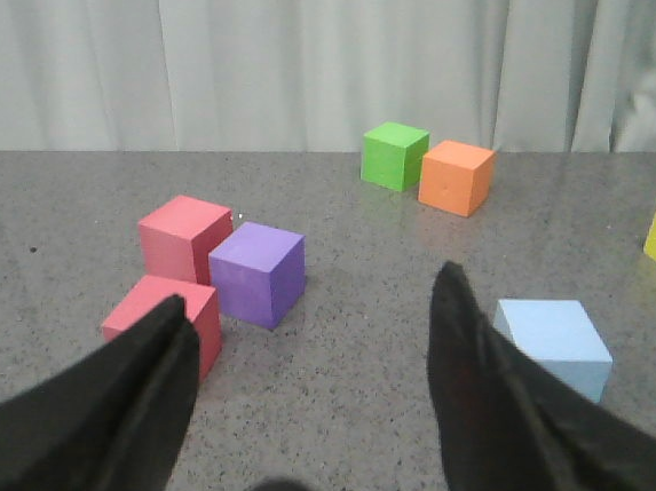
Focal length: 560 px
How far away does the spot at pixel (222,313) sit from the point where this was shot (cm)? I'd estimate 49.5 cm.
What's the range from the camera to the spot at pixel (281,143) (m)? The depth is 0.781 m.
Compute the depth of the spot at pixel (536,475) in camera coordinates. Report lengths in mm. 76 mm from the camera.
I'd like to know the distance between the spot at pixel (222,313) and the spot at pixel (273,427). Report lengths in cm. Best guess: 13.0 cm.
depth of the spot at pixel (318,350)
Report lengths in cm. Looks like 45.8 cm.
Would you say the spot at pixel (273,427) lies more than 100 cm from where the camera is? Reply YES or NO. NO.
